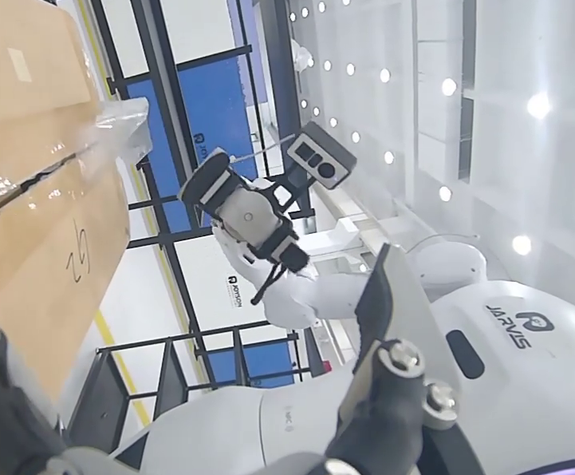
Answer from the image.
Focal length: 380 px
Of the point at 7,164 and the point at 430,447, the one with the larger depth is the point at 7,164.
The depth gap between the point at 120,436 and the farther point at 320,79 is 453.3 centimetres.
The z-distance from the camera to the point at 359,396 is 8.3 centimetres.
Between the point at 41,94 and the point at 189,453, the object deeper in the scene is the point at 189,453.
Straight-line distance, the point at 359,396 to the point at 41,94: 31.5 centimetres.
